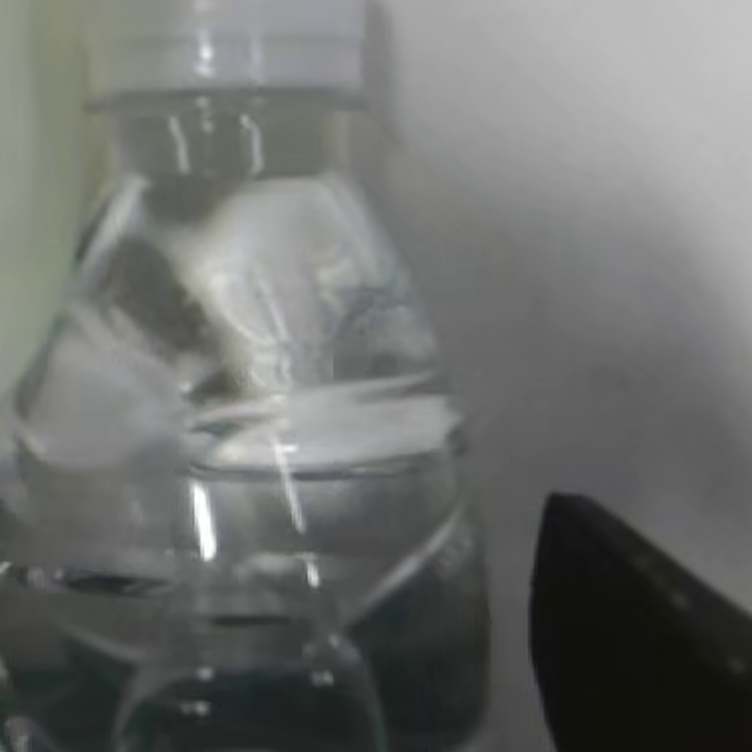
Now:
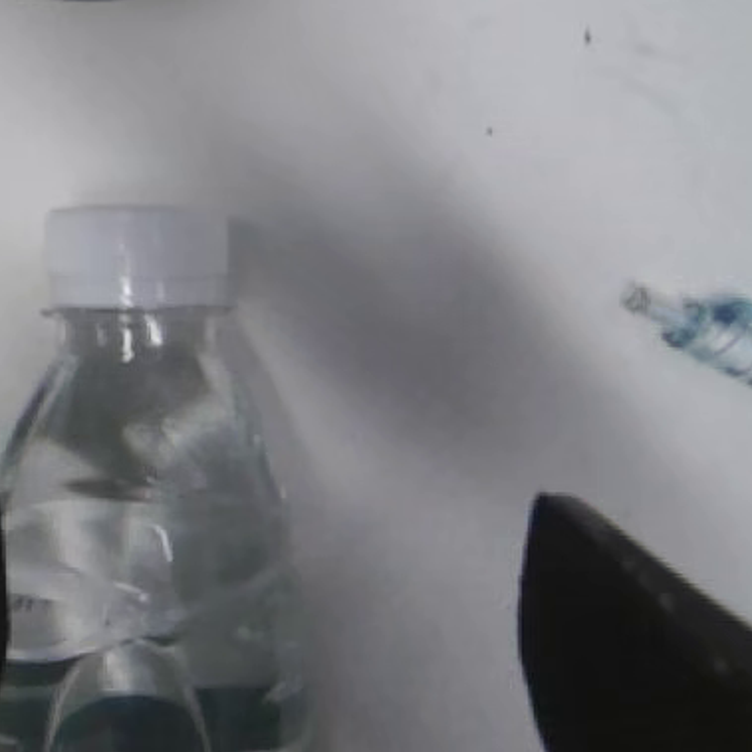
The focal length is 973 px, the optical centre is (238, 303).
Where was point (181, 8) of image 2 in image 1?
out of view
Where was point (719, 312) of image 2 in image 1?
out of view
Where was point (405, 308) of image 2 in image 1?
out of view
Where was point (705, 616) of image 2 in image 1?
on the gripper
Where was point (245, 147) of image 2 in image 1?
out of view
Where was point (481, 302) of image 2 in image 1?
out of view
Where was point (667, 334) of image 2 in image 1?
out of view
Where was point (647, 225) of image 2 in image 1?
out of view
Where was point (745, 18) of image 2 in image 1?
out of view
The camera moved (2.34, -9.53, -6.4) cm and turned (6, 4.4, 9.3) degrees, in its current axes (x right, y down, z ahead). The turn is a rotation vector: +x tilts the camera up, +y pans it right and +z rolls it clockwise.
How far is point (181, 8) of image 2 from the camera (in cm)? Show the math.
In image 1: out of view, so can't triangulate
Estimated depth ~ 19.8 cm
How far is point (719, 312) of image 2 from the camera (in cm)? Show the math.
In image 1: out of view, so can't triangulate
Estimated depth ~ 20.0 cm
